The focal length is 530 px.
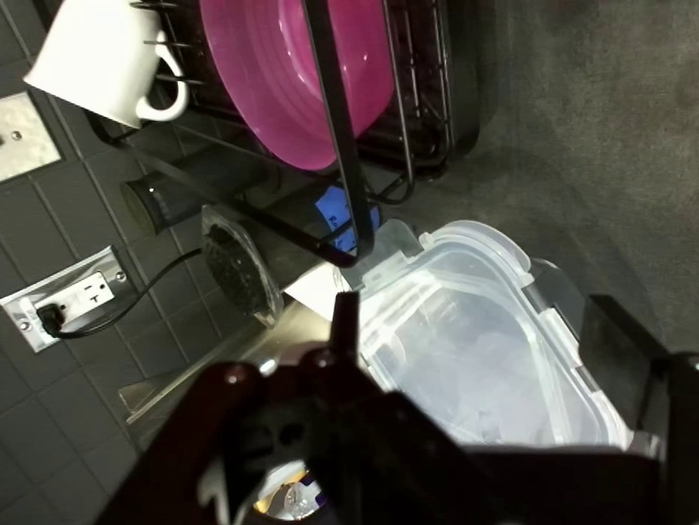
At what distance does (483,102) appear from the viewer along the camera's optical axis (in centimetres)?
30.5

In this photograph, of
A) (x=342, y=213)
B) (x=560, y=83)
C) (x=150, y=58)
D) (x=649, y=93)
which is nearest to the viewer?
(x=649, y=93)

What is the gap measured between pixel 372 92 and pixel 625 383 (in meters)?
0.197

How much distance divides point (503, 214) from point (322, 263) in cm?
15.7

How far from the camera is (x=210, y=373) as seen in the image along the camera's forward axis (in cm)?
11.3

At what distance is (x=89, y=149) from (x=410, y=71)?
400mm

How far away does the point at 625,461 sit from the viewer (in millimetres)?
90

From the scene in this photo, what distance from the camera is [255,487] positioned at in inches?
4.41

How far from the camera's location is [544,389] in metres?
0.283

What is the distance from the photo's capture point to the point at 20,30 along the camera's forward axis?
0.487 metres

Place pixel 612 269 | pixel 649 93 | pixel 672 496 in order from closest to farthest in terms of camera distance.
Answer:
pixel 672 496 < pixel 649 93 < pixel 612 269

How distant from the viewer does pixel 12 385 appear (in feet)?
1.834

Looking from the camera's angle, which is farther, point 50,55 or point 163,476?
point 50,55

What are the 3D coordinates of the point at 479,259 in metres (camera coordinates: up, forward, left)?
(0.002, 0.273, -0.067)

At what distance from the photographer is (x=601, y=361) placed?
0.147 meters

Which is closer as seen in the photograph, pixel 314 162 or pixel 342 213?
pixel 314 162

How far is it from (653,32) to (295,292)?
0.354 metres

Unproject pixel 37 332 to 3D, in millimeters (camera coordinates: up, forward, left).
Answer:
(-70, 558, 315)

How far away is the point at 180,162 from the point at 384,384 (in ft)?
0.955

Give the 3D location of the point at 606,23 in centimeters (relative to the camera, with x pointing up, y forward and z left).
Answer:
(10.5, 23.0, -11.3)

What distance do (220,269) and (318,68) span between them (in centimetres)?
24.5

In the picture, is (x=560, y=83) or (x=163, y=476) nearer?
(x=163, y=476)

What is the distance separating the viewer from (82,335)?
22.42 inches
